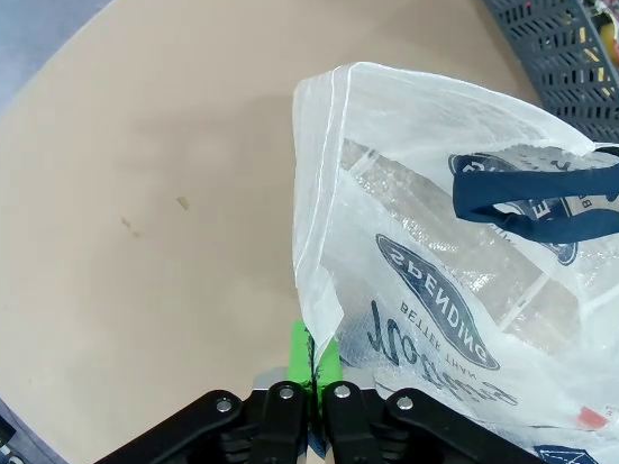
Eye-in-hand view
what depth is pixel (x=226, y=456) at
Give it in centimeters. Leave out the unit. 9.8
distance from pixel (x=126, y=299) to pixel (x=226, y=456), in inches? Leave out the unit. 12.0
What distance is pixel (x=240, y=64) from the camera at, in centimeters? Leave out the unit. 31.9
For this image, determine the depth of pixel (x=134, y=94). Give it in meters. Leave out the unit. 0.317
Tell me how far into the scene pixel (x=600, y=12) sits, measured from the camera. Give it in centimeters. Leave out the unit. 32.2
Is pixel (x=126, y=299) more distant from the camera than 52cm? No.
